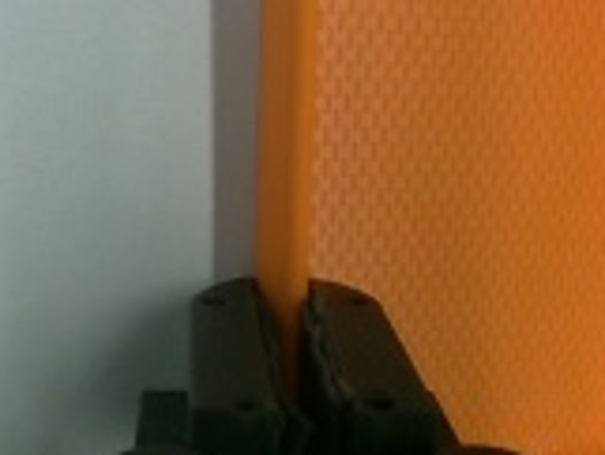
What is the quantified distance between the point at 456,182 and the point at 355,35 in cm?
2.1

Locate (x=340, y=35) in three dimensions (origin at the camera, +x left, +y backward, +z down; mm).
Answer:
(-4, -93, -21)

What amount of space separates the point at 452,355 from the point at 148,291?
1.52 inches

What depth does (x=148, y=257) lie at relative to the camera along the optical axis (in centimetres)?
10.0

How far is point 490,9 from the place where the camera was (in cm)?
10.0

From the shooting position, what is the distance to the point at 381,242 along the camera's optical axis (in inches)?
3.85

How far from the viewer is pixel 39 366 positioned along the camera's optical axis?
0.312 feet

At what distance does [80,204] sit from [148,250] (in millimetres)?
10

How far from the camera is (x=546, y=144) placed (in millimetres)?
105

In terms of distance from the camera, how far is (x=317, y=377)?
0.079m

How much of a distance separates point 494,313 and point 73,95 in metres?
0.058

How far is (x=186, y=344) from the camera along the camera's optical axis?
100 mm

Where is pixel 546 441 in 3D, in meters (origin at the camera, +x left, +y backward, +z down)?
(-0.032, -0.111, 0.029)

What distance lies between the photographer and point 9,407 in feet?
0.309

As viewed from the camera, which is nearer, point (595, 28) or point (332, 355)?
point (332, 355)

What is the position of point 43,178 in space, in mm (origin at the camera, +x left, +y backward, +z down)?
(30, -93, -6)

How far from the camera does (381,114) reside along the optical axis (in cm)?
9.6

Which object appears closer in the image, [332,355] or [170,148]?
[332,355]

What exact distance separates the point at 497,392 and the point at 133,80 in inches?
2.35

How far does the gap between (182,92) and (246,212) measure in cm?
1.7

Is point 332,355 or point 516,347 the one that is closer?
point 332,355
